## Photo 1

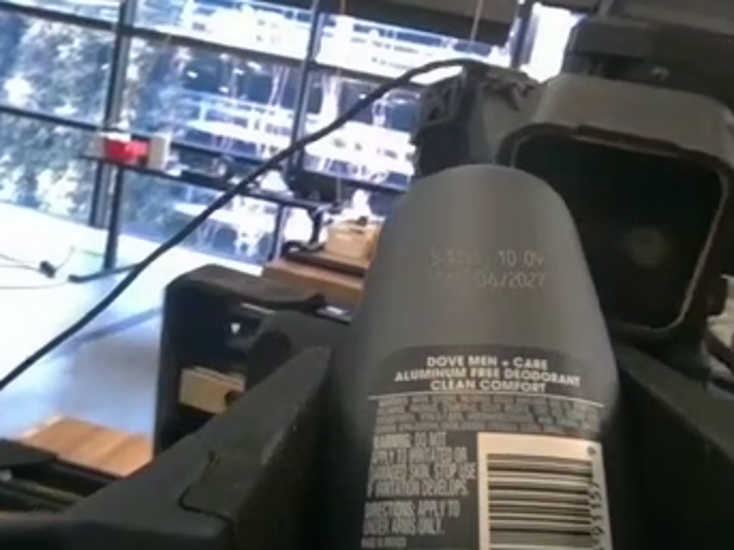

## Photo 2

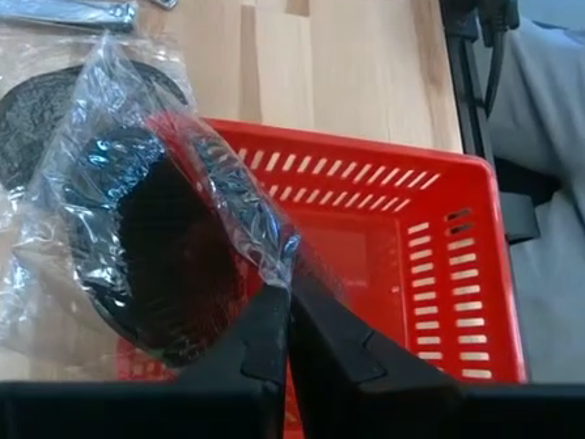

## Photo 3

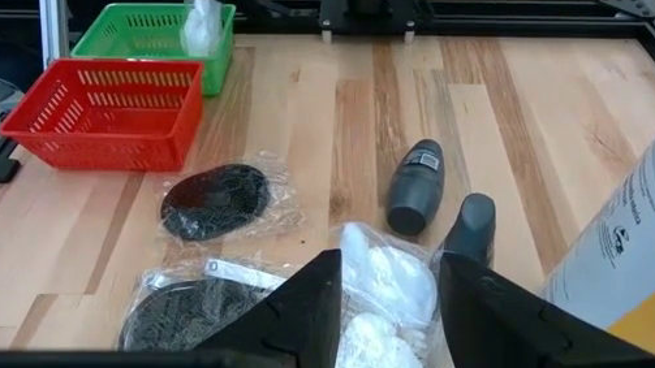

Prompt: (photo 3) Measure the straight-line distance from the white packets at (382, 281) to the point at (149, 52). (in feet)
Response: 1.4 feet

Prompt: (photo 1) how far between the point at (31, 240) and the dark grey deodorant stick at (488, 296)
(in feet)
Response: 16.9 feet

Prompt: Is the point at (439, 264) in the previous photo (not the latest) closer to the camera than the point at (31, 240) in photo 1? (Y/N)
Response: Y

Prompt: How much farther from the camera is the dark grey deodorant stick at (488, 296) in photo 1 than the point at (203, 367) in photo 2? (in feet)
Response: 0.1 feet

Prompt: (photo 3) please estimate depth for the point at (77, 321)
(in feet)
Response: 1.0 feet

